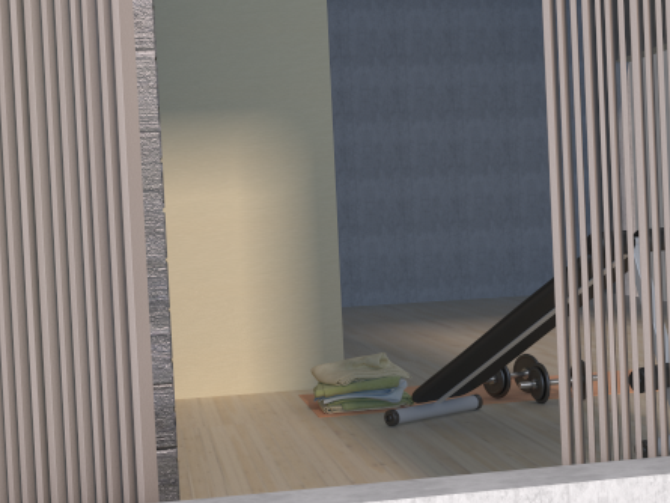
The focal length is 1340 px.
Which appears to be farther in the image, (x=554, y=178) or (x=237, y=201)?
(x=237, y=201)

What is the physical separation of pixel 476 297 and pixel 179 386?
5.96 m

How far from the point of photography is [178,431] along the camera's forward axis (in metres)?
5.46

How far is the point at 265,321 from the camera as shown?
21.2 ft

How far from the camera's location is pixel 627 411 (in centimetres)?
306

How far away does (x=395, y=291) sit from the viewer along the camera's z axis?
469 inches

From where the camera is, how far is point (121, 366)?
2.88 meters

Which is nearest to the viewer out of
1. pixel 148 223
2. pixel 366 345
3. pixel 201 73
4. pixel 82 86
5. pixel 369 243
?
pixel 82 86

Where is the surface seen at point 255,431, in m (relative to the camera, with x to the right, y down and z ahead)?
(-0.31, 0.71, 5.35)

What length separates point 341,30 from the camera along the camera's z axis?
38.7ft

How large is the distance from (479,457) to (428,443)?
35 cm

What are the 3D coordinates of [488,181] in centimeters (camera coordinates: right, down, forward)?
(139, -63, 1202)

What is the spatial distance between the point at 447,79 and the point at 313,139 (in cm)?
566

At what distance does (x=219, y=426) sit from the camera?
18.1ft

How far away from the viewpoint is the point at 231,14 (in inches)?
253

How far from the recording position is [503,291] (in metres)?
12.1

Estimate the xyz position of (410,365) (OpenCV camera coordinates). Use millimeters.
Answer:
(412, 620, 7267)

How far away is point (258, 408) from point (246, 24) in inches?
72.5

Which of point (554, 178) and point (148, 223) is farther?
point (148, 223)

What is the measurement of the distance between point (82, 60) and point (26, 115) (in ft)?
0.53

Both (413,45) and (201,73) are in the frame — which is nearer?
(201,73)

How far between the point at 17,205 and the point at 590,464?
54.3 inches

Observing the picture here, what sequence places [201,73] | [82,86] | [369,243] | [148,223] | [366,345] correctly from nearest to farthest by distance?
[82,86] → [148,223] → [201,73] → [366,345] → [369,243]
